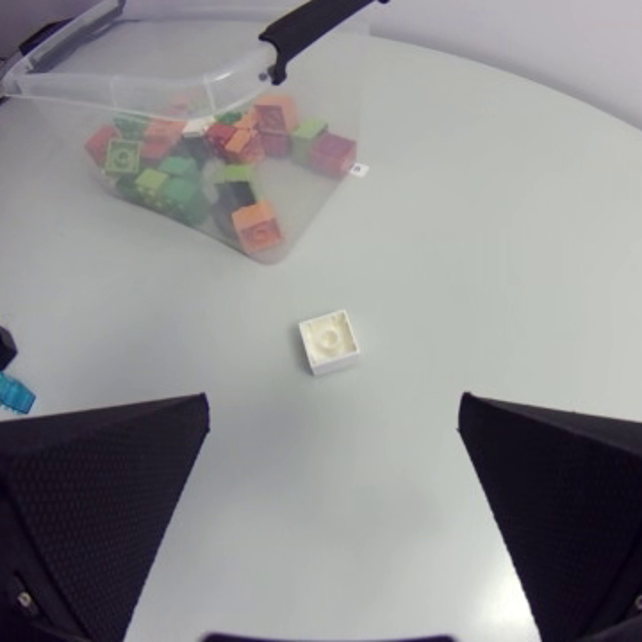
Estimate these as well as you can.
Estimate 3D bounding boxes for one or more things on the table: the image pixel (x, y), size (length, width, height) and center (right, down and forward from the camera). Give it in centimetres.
white toy block: [329, 339], [3.6, 3.2, 2.1], [0.7, 1.6, 26.6] cm

